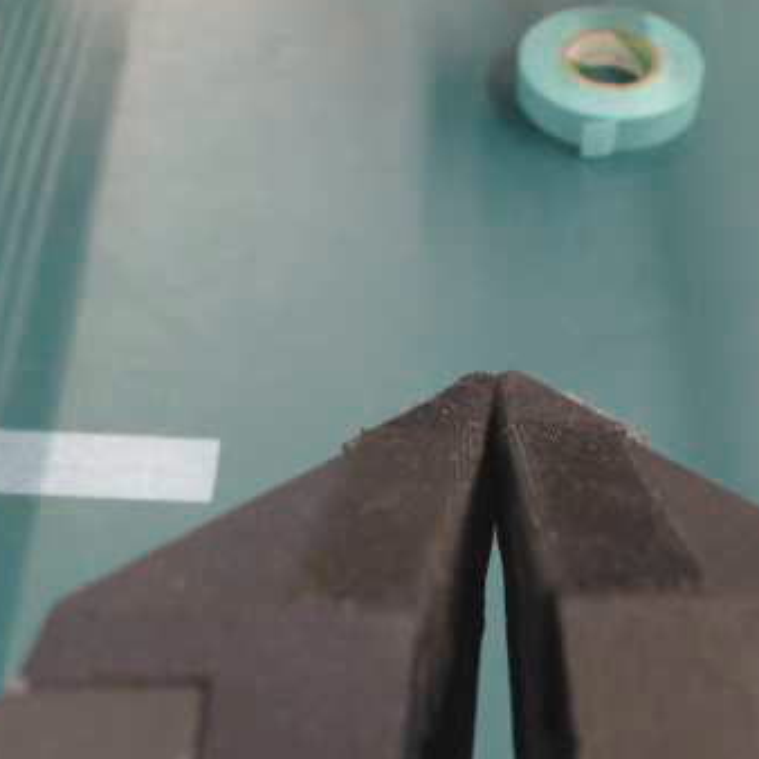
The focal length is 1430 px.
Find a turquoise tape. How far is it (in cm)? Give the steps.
Position in the image: (609, 77)
Edge pixels: (519, 81), (701, 81)
Apparent size = 701 - 519 = 182 px
Actual size ≈ 5.2 cm
Distance = focal length · actual size / apparent size = 1430 · 5.2 / 182 = 40.9 cm
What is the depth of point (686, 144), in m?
0.405
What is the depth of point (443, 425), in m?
0.134
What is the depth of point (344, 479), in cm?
11.3
